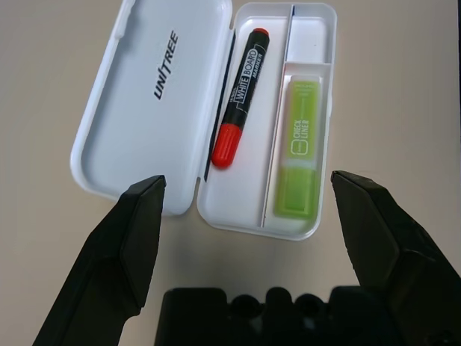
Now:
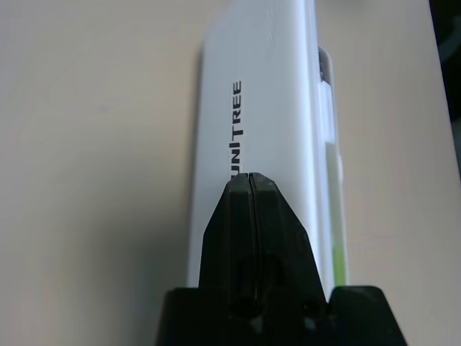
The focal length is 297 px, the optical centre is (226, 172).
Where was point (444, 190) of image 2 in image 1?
[441, 135]
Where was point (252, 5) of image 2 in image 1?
out of view
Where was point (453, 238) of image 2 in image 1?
[442, 177]
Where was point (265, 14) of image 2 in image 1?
out of view
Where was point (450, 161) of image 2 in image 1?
[453, 108]
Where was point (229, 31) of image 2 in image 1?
out of view
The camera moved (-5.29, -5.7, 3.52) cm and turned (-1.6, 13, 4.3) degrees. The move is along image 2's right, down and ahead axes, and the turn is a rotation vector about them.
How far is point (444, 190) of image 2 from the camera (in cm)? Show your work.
Match in image 1: (441, 135)
Lens distortion: small
With the camera's turn undone = (441, 135) rotated by (1.6, -13, -4.3) degrees = (349, 120)
Shift in x = 349 - 444 = -95 px
Pixels from centre = 349 - 226 = 123 px
Depth = (focal length * move right - pixels from centre * move ahead) / shift = (297 * (-5.29) - 123 * 3.52) / (-95) = (-1571.13 - 432.96) / (-95) = -2004.09 / (-95) = 21.1 cm
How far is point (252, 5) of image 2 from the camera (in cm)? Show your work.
Match in image 1: out of view, so can't triangulate
Depth by eye ≈ 15.3 cm
